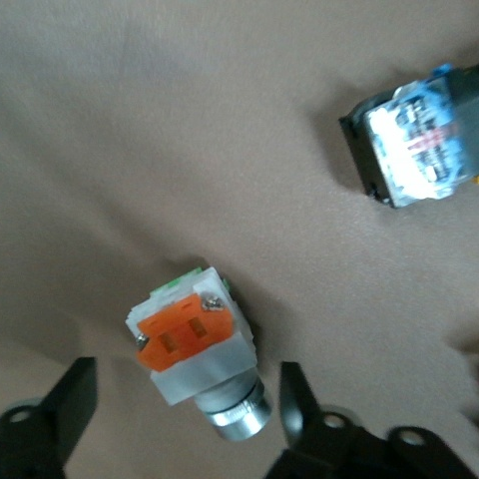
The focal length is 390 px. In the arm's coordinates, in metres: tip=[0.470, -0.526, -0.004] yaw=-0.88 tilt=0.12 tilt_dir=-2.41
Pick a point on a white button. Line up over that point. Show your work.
White button: at (195, 363)
Going straight down, the gripper lands at: (188, 387)
Offset right in the image ≈ 0.005 m
Offset up in the image ≈ 0.028 m
Image right, in the arm's axes = (cos(yaw), sin(yaw)) = (cos(-0.88), sin(-0.88)) = (0.637, -0.771)
Image up, in the arm's axes = (-sin(yaw), cos(yaw)) = (0.771, 0.637)
Move = offset right * image right + offset up * image up = 0.005 * (0.637, -0.771) + 0.028 * (0.771, 0.637) = (0.025, 0.014) m
Target = tip + move = (0.470, -0.526) + (0.025, 0.014) = (0.495, -0.512) m
Length of the move = sqrt(0.025^2 + 0.014^2) = 0.029 m
Already lined up (within 0.02 m)? 0.029 >= 0.02, so no
